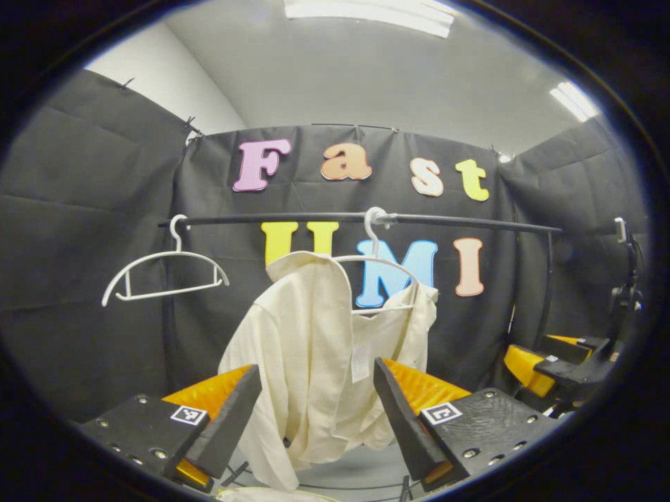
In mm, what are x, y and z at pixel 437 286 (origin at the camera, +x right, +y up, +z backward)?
(498, -192, -980)

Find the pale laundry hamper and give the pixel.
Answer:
(259, 496)

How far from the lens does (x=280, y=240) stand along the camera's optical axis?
3.281 ft

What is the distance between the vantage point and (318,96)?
2060 mm

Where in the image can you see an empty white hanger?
(162, 272)

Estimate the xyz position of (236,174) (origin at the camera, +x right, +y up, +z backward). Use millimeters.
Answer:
(-515, 466, -1038)

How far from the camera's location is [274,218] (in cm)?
41.8

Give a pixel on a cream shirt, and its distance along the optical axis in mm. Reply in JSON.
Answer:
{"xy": [315, 348], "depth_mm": 267}

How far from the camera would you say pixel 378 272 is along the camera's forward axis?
0.98 metres

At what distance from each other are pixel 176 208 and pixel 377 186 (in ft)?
3.49

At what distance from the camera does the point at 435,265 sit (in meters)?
1.00

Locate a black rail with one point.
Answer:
(462,223)

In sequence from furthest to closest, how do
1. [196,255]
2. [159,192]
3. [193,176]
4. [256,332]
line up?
[193,176]
[159,192]
[196,255]
[256,332]

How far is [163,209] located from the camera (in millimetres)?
904

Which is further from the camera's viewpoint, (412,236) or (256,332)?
(412,236)

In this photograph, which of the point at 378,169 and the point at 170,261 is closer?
the point at 170,261

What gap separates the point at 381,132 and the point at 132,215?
144.3cm

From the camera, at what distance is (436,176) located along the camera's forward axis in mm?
1112

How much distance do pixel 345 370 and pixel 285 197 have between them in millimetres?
960

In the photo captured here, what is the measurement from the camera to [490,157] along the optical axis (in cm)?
112.7

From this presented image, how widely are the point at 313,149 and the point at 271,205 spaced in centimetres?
43.0
